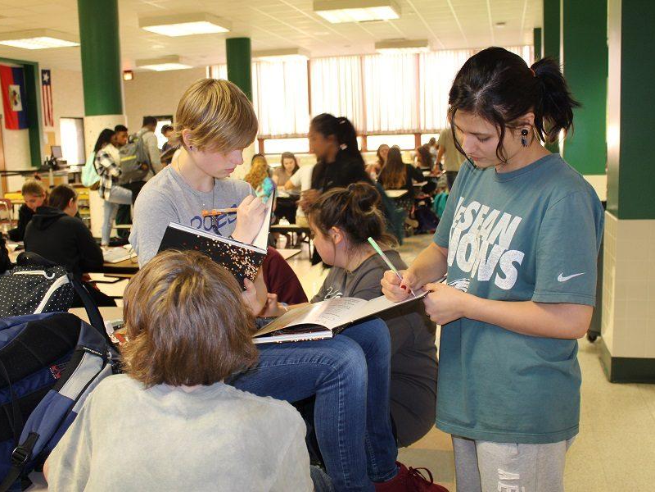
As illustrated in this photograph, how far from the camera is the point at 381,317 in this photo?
7.07 feet

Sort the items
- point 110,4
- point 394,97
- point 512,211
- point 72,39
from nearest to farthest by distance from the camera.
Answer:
point 512,211 → point 110,4 → point 72,39 → point 394,97

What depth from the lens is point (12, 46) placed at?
42.8 ft

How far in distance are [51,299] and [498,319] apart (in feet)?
4.83

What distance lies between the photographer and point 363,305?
1.70 m

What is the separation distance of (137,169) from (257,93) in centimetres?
1017

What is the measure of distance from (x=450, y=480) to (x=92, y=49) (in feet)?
25.8

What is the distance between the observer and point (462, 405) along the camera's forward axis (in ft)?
4.99

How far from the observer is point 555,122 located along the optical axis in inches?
56.3

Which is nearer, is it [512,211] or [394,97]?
[512,211]

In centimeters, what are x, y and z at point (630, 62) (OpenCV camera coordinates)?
(161, -97, 363)

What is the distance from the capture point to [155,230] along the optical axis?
180 cm

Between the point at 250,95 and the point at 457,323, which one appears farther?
the point at 250,95

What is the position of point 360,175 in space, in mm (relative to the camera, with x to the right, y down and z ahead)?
(211, -447, 4323)

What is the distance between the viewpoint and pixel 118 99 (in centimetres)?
909

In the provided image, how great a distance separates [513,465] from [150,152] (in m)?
7.79

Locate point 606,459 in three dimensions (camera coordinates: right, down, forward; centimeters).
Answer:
(116, 89, 285)

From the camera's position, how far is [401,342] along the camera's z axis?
2233 millimetres

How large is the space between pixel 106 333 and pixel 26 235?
96.3 inches

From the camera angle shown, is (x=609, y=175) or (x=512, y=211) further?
(x=609, y=175)

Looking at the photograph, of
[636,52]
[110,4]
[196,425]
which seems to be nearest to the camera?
[196,425]

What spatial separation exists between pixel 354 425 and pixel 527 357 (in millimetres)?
458

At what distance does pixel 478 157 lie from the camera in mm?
1438
